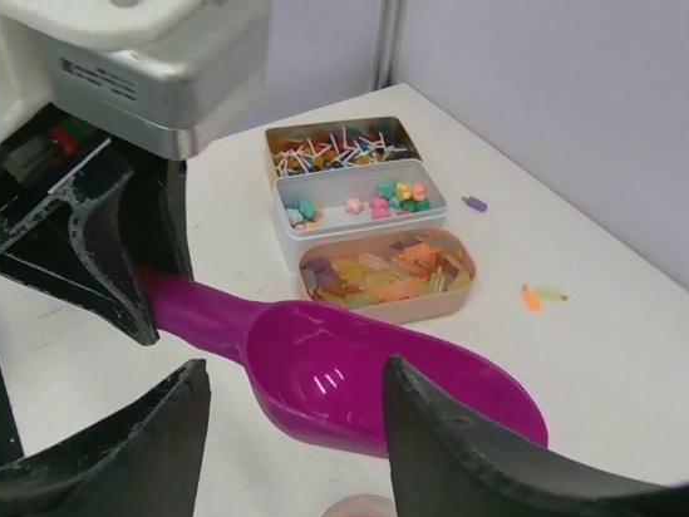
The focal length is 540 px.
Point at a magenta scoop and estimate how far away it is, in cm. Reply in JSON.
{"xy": [311, 350], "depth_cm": 22.8}
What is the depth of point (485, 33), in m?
0.735
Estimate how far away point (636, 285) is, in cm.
62.3
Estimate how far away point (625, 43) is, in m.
0.584
